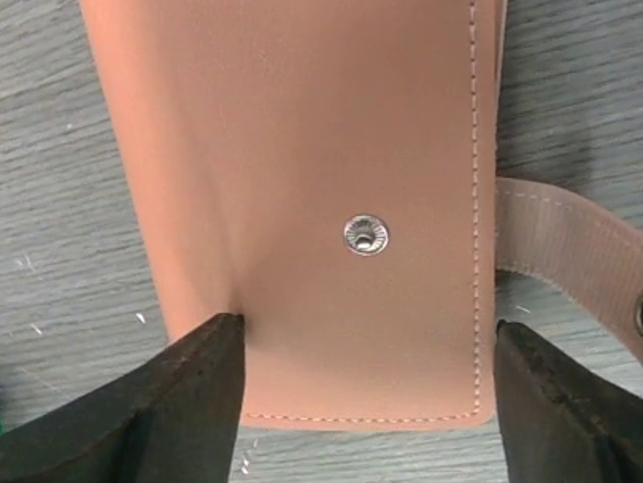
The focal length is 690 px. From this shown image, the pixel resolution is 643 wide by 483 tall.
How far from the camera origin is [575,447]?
0.085 m

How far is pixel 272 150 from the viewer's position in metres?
0.126

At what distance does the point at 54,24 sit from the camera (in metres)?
0.150

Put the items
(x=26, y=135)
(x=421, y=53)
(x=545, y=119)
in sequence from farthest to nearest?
(x=26, y=135) → (x=545, y=119) → (x=421, y=53)

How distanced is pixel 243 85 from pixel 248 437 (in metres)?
0.116

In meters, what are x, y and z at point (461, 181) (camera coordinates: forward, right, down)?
(0.121, 0.025, -0.011)

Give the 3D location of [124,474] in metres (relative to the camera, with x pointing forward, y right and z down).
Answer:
(0.081, -0.023, 0.027)

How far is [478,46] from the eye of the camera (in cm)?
10.9

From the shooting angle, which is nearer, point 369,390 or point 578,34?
point 578,34

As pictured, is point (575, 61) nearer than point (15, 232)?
Yes

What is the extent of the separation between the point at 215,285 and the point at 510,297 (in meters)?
0.066

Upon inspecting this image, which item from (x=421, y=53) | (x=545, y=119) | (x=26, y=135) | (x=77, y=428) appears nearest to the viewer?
(x=77, y=428)

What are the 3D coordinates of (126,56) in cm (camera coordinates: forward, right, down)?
(12.5, -3.4, -3.3)

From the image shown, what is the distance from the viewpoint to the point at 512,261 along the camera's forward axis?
0.464 ft

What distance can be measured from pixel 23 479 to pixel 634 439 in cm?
6.6

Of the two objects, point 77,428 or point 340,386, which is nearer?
point 77,428

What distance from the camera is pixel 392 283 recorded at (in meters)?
0.134

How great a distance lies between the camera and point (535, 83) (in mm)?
129

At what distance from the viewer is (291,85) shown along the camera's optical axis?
4.68 inches

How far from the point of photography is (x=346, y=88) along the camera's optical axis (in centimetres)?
11.7

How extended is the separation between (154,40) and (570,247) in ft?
0.283

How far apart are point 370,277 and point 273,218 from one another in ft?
0.072

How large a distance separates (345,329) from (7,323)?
0.366 ft
